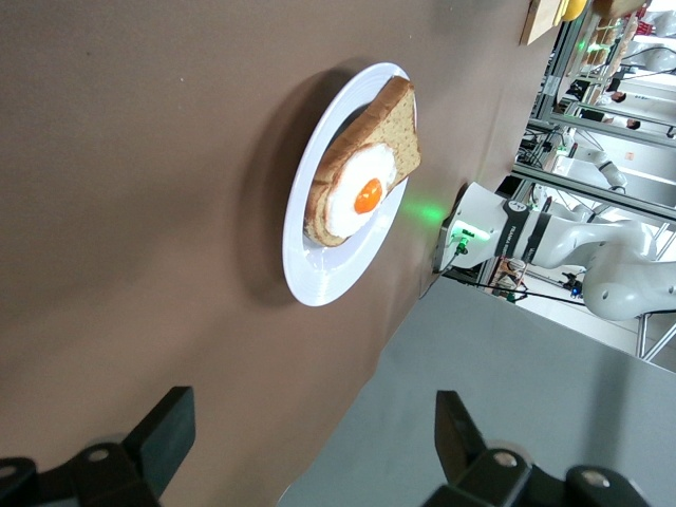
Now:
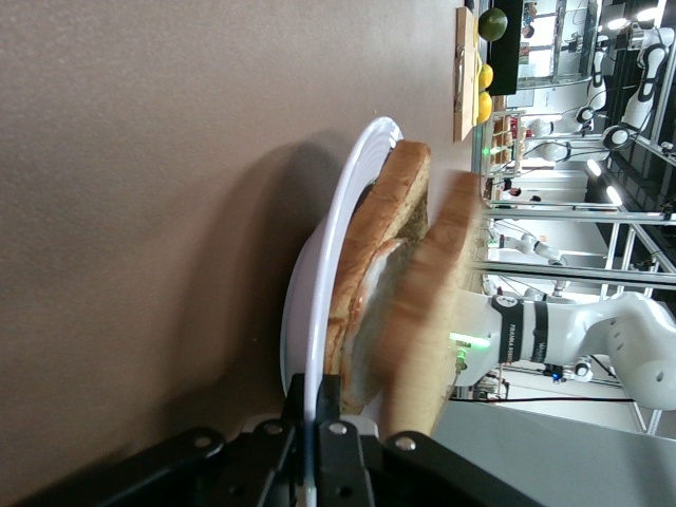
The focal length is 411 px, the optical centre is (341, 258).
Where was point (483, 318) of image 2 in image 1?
[491, 215]
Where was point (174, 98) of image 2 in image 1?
[271, 60]
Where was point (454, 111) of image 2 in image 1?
[528, 12]
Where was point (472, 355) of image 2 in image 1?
[473, 244]
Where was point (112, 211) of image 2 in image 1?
[240, 115]
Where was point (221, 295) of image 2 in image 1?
[279, 157]
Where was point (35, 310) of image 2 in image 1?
[213, 151]
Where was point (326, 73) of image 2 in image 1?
[368, 19]
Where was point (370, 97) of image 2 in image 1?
[407, 27]
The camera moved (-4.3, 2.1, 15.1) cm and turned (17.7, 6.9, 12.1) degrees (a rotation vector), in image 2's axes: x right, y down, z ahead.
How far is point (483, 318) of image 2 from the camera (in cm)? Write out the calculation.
Match in image 1: (491, 215)
Lens distortion: small
Corrected for the turn = (491, 215) rotated by (-17.7, -6.9, -12.1) degrees = (439, 317)
Disparity in x = 439 - 483 = -44 px
Pixels from centre = 439 - 341 = 98 px
Depth = (focal length * move right - pixels from centre * move ahead) / disparity = (411 * (-4.3) - 98 * 15.1) / (-44) = (-1767.3 - 1479.8) / (-44) = -3247.1 / (-44) = 73.8 cm
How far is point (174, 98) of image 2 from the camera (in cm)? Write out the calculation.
Match in image 1: (271, 60)
Lens distortion: small
Corrected for the turn = (271, 60) rotated by (-17.7, -6.9, -12.1) degrees = (202, 218)
Disparity in y = 218 - 98 = 120 px
Pixels from centre = 218 - 258 = -40 px
Depth = (focal length * move down - pixels from centre * move ahead) / disparity = (411 * 2.1 - (-40) * 15.1) / 120 = (863.1 - (-604)) / 120 = 1467.1 / 120 = 12.2 cm
